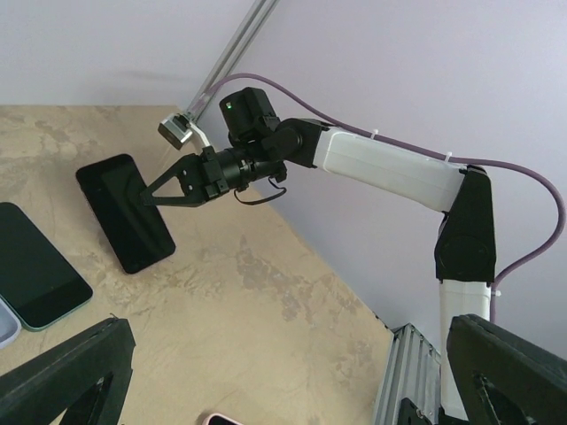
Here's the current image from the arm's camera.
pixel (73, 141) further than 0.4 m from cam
Yes.
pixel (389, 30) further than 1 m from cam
No.
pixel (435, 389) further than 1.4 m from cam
No.
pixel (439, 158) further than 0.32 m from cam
Yes.
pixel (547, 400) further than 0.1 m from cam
No.
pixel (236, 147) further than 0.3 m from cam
Yes.
